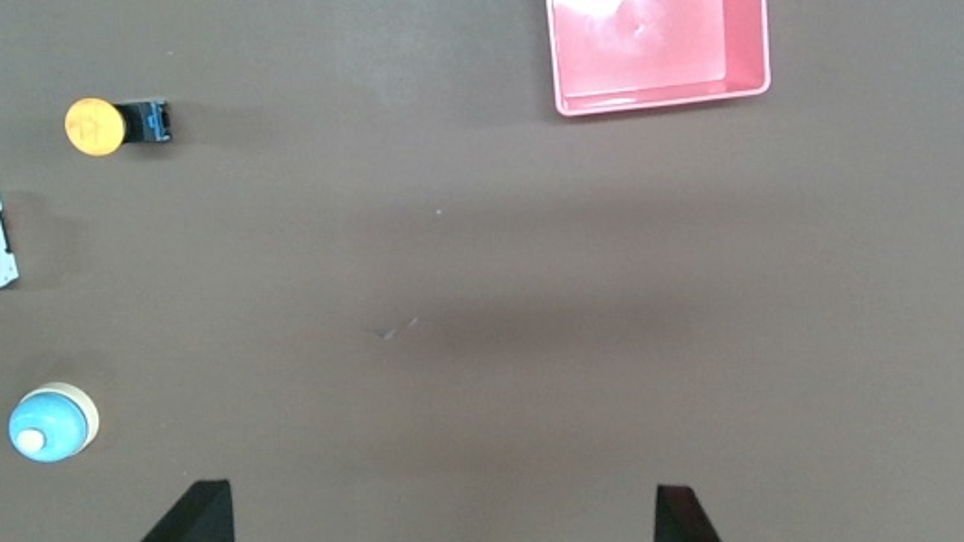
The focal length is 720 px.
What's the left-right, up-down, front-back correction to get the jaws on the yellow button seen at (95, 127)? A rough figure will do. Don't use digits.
Two hundred fifty millimetres left, ninety-nine millimetres up and three hundred twenty millimetres forward.
